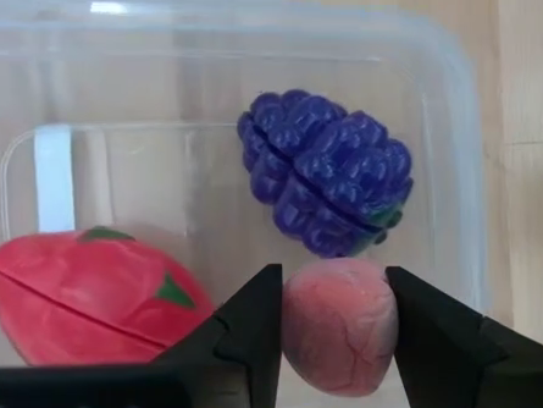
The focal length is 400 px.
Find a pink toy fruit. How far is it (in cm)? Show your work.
Position in the image: (341, 319)
Endpoints: (339, 258), (339, 395)
Span in pixels = 395 - 258 = 137 px
Actual span ≈ 3.1 cm
Depth = focal length * actual span / span in pixels = 400 * 3.1 / 137 = 9.1 cm
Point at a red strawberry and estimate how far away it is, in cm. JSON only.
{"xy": [99, 301], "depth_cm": 10.3}
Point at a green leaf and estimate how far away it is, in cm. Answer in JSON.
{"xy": [170, 293], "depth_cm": 11.2}
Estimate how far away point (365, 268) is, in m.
0.098
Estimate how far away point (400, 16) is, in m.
0.165
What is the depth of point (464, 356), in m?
0.064
